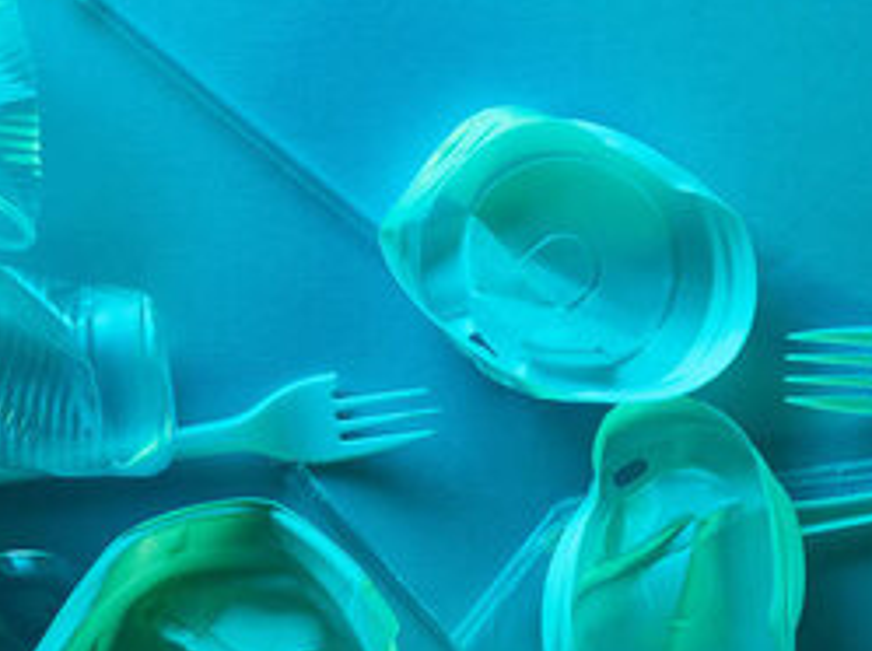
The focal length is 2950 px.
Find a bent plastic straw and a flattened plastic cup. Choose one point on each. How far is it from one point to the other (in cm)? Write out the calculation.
Bent plastic straw: pixel (162, 57), depth ≈ 84.7 cm
Flattened plastic cup: pixel (572, 260), depth ≈ 82.8 cm
Difference across the image ≈ 13.2 cm
Depth difference = 84.7 - 82.8 = 1.9 cm
Total distance = √(difference across the image² + depth difference²) = √(13.2² + 1.9²) = 13.3 cm
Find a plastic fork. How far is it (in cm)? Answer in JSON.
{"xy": [243, 432], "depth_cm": 83.1}
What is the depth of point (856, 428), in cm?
85.3
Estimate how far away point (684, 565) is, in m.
0.82
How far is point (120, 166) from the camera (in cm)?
84.7
